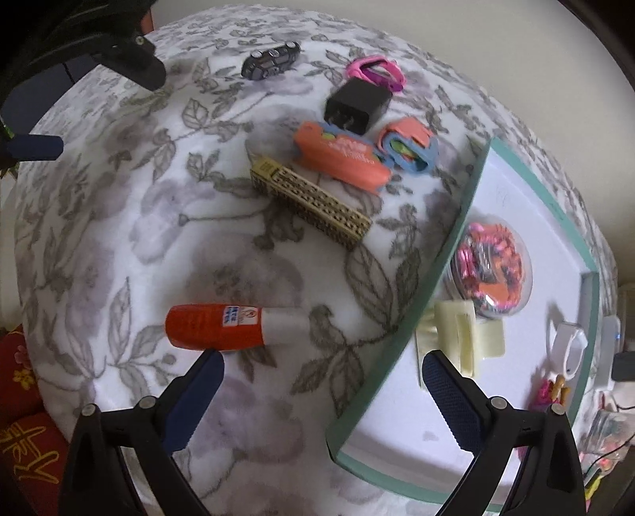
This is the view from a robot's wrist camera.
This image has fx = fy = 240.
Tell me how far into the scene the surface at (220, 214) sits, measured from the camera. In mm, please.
approximately 147 mm
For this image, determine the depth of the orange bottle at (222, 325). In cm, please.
approximately 11.1 cm
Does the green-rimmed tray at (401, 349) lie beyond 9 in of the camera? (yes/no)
no
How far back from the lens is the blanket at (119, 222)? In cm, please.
approximately 13.6 cm
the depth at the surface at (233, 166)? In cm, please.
approximately 15.7 cm
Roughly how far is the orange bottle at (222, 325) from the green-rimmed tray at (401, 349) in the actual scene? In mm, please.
approximately 87 mm
